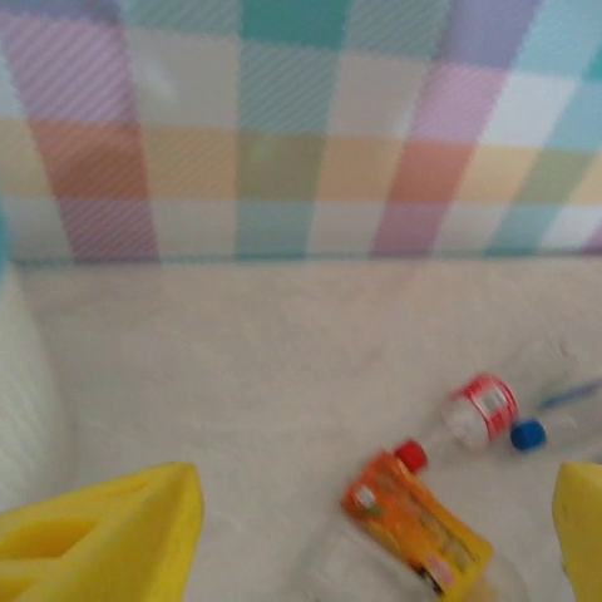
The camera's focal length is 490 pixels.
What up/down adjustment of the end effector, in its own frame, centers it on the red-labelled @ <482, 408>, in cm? Move the gripper 22.3 cm down.
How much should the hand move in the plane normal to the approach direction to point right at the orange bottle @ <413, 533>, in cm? Shift 3.1 cm right and 26.5 cm down.
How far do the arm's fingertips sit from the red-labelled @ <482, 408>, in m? The gap is 0.394 m.
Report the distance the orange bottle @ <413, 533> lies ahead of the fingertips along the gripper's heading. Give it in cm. Roughly 20.3 cm.
